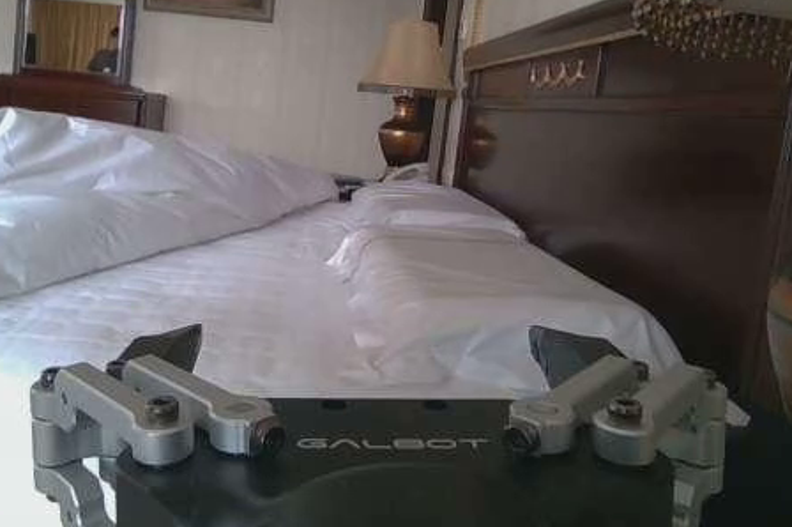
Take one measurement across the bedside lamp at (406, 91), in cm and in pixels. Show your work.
Actual size ≈ 53.9 cm
Edge pixels: (390, 29), (422, 148)
Apparent size = √((422 − 390)² + (148 − 29)²) = 123 px
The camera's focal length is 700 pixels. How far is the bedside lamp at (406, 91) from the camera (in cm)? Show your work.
Distance = focal length × actual size / apparent size = 700 × 53.9 / 123 = 306.7 cm
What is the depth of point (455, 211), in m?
1.815
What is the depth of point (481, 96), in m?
2.384
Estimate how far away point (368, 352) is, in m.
0.956
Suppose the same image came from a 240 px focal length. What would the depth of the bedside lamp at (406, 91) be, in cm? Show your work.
Distance = focal length × actual size / apparent size = 240 × 53.9 / 123 = 105.2 cm
